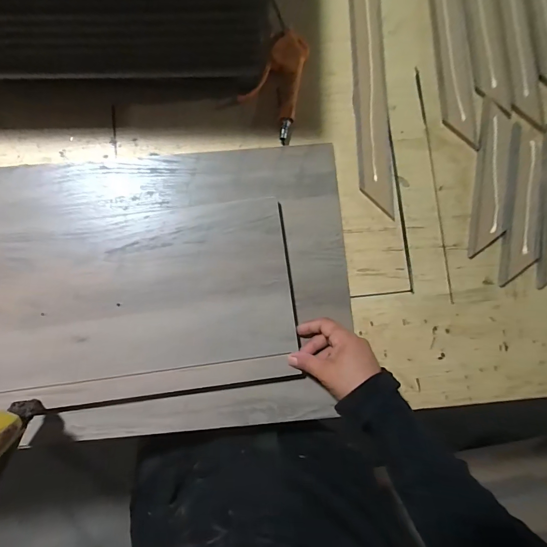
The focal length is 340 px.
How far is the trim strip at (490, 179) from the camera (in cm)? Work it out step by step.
Edges: (489, 99), (473, 257)
True span ≈ 21.7 cm
Span in pixels = √((489 − 473)² + (257 − 99)²) = 159 px
Distance from the camera = focal length × true span ÷ span in pixels = 340 × 21.7 ÷ 159 = 46.4 cm
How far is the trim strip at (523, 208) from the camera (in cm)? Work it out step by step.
Edges: (533, 129), (509, 282)
True span ≈ 20.9 cm
Span in pixels = √((533 − 509)² + (282 − 129)²) = 155 px
Distance from the camera = focal length × true span ÷ span in pixels = 340 × 20.9 ÷ 155 = 45.8 cm
